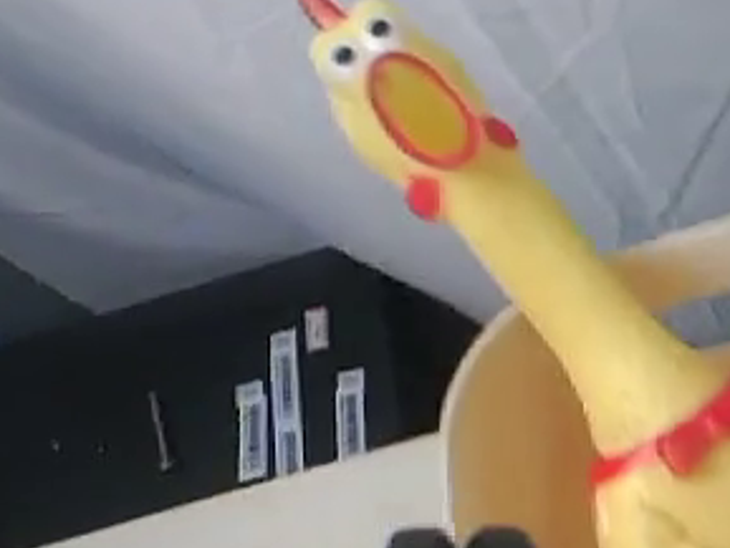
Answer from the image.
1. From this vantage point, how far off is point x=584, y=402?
~32.5 cm
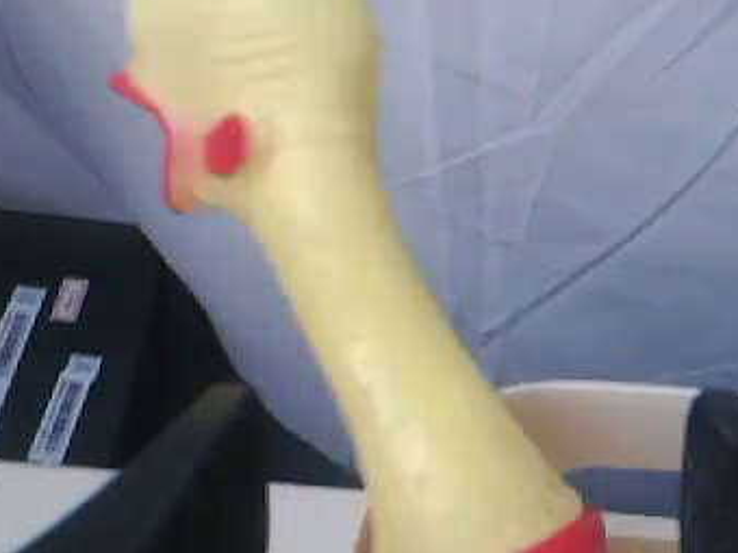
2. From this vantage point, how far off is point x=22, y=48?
~51.8 cm
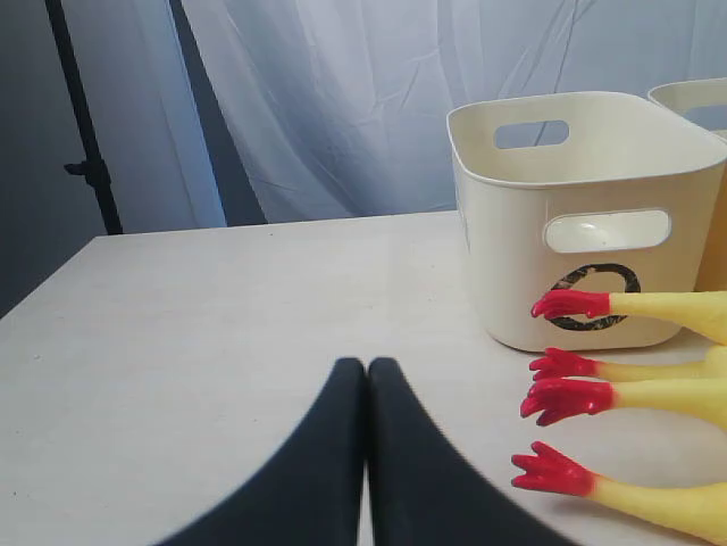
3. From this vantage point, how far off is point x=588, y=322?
~40.9 cm
